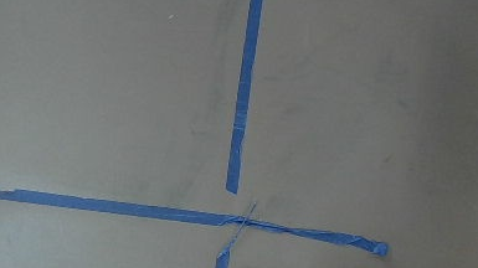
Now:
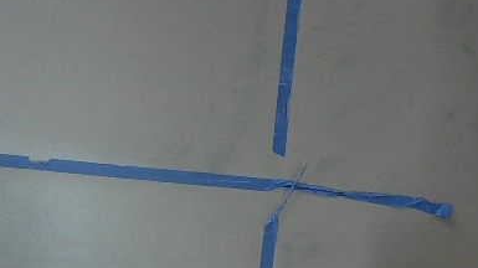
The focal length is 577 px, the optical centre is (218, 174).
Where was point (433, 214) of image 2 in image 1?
[371, 251]
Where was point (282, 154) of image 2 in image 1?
[234, 192]
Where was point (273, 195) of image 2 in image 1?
[225, 230]
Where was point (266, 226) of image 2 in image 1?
[218, 258]
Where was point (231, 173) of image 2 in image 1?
[187, 208]
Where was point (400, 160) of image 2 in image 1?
[341, 201]
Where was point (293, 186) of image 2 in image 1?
[244, 222]
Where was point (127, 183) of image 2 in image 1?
[88, 214]
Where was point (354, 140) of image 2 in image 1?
[300, 182]
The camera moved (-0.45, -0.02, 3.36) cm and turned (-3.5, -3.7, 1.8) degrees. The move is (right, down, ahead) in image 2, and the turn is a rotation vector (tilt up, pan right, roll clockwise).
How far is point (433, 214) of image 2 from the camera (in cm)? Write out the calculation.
Same point in image 1: (371, 251)
Lens distortion: small
With the camera's turn undone = (371, 251) rotated by (3.5, 3.7, -1.8) degrees = (412, 211)
Disparity in x = 412 − 433 = -21 px
Pixels from centre = 412 − 218 = 194 px
Depth = (focal length × move right − pixels from centre × move ahead) ÷ disparity = (577 × (-0.45) − 194 × 3.36) ÷ (-21) = (-259.65 − 651.84) ÷ (-21) = -911.49 ÷ (-21) = 43.4 cm
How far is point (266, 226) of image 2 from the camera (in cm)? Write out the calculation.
Same point in image 1: (218, 258)
Lens distortion: small
With the camera's turn undone = (218, 258) rotated by (3.5, 3.7, -1.8) degrees = (257, 222)
Disparity in x = 257 − 266 = -9 px, too small to triangulate
Estimated depth ≈ 43.9 cm
